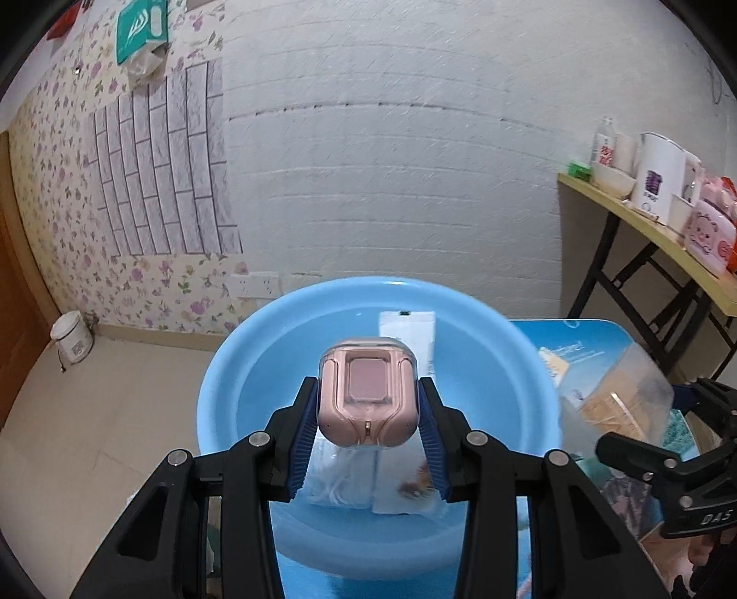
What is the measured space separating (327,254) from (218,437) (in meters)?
0.682

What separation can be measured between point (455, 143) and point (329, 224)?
0.393 metres

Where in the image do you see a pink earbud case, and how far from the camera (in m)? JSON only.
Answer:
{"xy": [369, 394], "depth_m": 0.102}

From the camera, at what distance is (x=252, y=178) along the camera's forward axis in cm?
64.2

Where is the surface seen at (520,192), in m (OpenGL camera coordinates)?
(0.409, 0.323, -0.635)

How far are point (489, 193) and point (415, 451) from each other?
0.677 metres

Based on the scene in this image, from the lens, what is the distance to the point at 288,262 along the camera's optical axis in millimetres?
804

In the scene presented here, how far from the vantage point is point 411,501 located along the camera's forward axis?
6.95 inches

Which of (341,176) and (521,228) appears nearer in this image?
(341,176)

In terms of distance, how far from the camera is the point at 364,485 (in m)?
0.183

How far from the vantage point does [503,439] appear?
187 millimetres

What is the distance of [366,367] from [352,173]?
64.5 cm

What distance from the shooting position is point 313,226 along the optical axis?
0.730m

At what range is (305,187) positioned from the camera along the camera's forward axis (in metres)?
0.662

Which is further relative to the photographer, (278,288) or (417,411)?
(278,288)

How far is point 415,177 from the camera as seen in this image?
0.640m

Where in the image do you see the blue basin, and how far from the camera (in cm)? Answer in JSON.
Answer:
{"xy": [240, 392], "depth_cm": 19.8}

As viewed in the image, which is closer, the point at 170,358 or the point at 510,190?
the point at 510,190

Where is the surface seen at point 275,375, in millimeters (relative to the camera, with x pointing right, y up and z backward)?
(-84, -57, -242)
